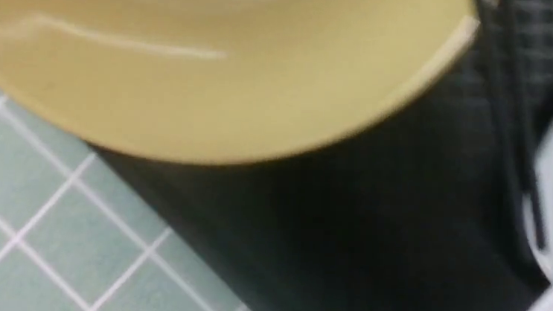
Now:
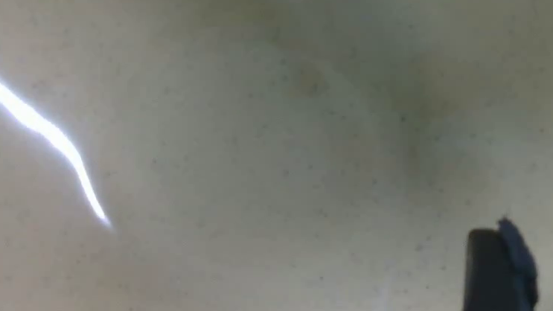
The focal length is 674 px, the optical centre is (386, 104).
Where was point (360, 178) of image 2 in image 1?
out of view
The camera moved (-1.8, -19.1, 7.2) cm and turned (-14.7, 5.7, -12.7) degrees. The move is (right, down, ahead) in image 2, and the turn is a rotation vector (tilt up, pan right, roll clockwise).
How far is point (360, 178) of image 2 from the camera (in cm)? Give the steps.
In image 1: out of view, so can't triangulate
Depth by eye ≈ 19.2 cm
